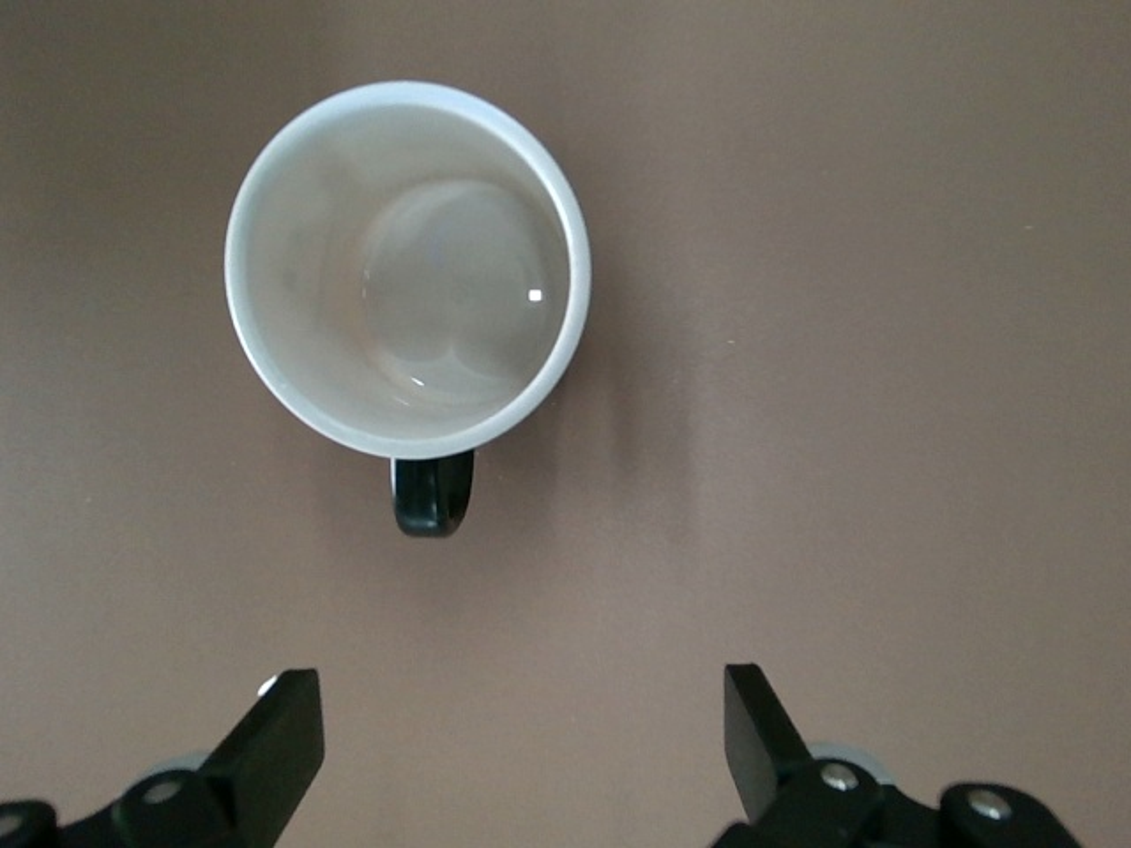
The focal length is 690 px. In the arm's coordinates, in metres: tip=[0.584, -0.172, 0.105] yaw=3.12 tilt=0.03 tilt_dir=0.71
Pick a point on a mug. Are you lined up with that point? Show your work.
Mug: pixel (407, 251)
Going straight down, the gripper lands at: (546, 540)
Error right in the image ≈ -0.051 m
Error up in the image ≈ 0.112 m
Image right, in the arm's axes = (cos(yaw), sin(yaw)) = (cos(3.12), sin(3.12)) = (-1.000, 0.022)
Image up, in the arm's axes = (-sin(yaw), cos(yaw)) = (-0.022, -1.000)
Move = error right · image right + error up · image up = -0.051 · (-1.000, 0.022) + 0.112 · (-0.022, -1.000) = (0.049, -0.113) m
Target = tip + move = (0.584, -0.172) + (0.049, -0.113) = (0.633, -0.285) m
Distance to move = √(0.049² + (-0.113)²) = 0.123 m
Lined up (within 0.02 m)? 0.123 ≥ 0.02, so no
